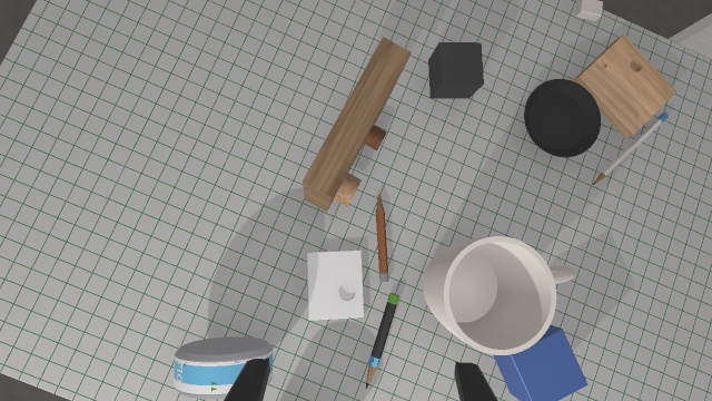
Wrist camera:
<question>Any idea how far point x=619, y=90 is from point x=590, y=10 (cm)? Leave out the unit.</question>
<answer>9.8</answer>
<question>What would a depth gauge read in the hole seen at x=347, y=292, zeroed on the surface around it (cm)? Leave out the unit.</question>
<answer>0.5</answer>
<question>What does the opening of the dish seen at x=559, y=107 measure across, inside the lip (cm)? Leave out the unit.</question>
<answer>8.6</answer>
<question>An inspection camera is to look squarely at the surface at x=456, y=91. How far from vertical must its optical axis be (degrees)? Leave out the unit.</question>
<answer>90</answer>
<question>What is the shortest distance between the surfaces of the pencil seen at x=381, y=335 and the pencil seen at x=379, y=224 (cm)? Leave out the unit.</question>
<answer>1.2</answer>
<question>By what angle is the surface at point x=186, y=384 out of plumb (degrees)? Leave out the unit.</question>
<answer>54</answer>
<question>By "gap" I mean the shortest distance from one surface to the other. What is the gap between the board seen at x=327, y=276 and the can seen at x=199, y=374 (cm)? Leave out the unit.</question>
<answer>4.5</answer>
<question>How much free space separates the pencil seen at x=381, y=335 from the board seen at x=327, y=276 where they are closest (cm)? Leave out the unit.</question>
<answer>1.8</answer>
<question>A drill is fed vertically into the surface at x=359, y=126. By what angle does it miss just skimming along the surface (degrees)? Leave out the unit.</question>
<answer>90</answer>
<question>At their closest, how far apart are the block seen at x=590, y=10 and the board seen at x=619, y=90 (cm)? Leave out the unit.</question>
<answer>3.2</answer>
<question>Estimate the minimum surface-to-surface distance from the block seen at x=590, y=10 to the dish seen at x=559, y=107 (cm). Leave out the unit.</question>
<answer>8.6</answer>
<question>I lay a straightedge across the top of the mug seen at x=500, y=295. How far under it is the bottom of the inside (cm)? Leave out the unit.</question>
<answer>9.6</answer>
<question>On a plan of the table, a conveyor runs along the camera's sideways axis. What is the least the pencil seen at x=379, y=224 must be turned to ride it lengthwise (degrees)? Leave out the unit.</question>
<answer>87</answer>
